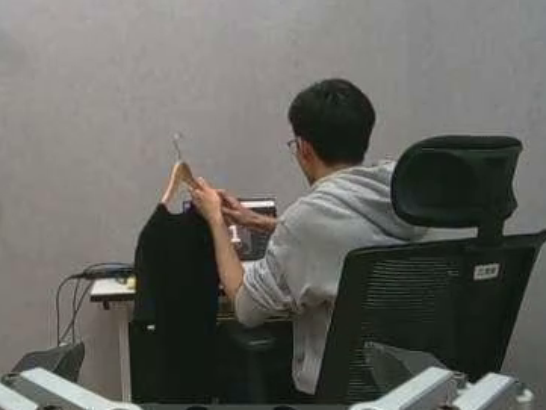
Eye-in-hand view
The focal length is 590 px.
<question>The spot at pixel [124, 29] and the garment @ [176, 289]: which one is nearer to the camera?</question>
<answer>It looks like the garment @ [176, 289] is nearer.</answer>
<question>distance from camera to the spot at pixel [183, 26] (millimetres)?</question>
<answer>It's roughly 2288mm from the lens.</answer>
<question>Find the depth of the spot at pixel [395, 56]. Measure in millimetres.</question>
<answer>Maybe 2486mm.</answer>
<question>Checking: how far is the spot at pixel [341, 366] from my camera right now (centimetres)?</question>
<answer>It's roughly 114.1cm from the lens.</answer>
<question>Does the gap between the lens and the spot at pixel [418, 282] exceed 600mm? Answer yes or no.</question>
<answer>Yes.</answer>
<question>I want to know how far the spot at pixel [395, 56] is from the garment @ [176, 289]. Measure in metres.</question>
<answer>Around 1.542m.</answer>
